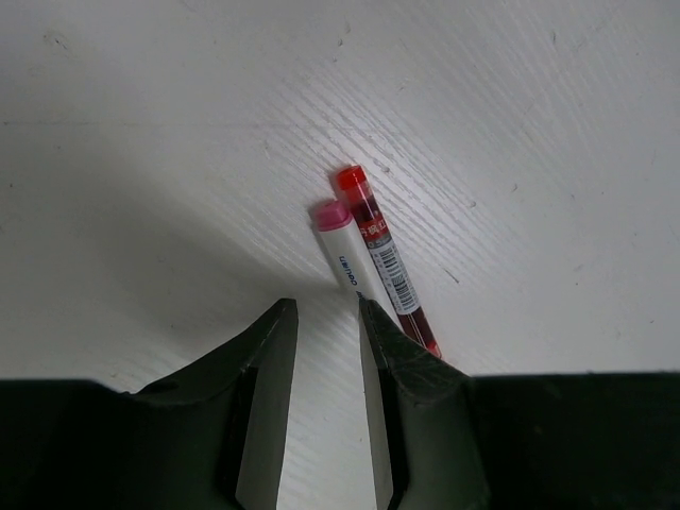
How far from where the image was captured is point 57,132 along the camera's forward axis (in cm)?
11.7

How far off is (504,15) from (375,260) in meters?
0.099

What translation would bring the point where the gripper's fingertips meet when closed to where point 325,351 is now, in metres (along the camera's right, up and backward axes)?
(-0.001, -0.018, -0.011)

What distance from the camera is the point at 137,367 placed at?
140 millimetres

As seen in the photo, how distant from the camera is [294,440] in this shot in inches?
6.55

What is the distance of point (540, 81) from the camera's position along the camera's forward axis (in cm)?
15.9

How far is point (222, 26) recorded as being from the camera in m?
0.122

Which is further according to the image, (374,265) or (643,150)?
(643,150)

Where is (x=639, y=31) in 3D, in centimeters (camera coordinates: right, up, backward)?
(12.0, 9.3, -16.6)

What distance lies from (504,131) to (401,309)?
0.261ft

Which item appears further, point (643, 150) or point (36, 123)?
point (643, 150)

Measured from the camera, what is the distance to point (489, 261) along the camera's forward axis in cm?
17.3

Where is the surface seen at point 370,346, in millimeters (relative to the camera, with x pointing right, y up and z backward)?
(7, -20, -99)

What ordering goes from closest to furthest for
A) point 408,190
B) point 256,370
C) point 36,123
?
point 256,370, point 36,123, point 408,190

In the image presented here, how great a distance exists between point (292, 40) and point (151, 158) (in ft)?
0.186

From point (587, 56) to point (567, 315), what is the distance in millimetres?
111

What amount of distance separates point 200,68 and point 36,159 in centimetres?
5.3

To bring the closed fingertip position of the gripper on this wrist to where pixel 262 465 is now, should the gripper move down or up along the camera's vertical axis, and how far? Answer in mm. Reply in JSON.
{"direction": "down", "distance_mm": 26}

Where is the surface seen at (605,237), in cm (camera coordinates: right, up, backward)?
(12.0, 1.1, -18.9)

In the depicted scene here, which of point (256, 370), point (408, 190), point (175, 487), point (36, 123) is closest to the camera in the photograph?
point (175, 487)

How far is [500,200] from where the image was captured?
0.167 m

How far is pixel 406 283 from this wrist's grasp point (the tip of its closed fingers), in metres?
0.032

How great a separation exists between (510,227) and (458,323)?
0.148 ft

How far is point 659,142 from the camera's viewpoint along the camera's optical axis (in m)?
0.184

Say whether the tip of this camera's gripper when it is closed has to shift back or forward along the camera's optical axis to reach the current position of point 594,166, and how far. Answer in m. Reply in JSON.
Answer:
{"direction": "forward", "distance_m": 0.027}

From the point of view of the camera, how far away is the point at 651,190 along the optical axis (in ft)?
0.624

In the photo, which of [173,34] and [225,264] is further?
[225,264]
